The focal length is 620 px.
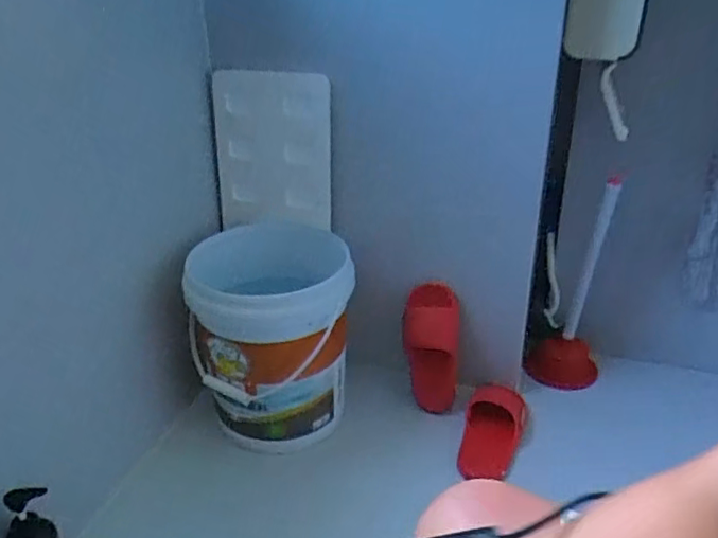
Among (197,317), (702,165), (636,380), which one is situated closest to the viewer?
(197,317)

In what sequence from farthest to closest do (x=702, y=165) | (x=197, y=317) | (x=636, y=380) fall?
(x=636, y=380) > (x=702, y=165) > (x=197, y=317)

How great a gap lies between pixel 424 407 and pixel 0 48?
41.38 inches

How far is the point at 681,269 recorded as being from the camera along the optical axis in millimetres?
1330

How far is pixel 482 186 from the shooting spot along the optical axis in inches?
50.60

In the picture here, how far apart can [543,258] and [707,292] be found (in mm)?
342

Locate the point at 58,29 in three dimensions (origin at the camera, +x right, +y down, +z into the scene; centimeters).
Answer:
(-50.8, -40.6, 102.9)

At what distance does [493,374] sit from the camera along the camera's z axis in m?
1.370

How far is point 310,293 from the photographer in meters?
1.037

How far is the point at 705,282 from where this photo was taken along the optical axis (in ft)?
4.393

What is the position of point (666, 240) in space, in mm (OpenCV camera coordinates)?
(629, -58, 1301)

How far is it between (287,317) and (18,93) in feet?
2.022

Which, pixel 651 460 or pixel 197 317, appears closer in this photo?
pixel 197 317

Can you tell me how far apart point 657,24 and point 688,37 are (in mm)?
95

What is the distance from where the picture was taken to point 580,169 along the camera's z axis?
145.1cm

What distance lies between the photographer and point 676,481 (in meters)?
0.383

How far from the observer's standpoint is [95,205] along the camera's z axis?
1186 mm

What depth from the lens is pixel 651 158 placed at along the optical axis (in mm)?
1211

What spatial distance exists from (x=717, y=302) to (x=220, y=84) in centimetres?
112.0

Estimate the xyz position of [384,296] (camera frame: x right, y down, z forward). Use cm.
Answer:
(5.0, 5.4, 124.9)

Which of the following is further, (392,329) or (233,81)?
(392,329)

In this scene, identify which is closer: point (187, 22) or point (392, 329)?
point (187, 22)

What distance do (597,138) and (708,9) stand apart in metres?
0.346
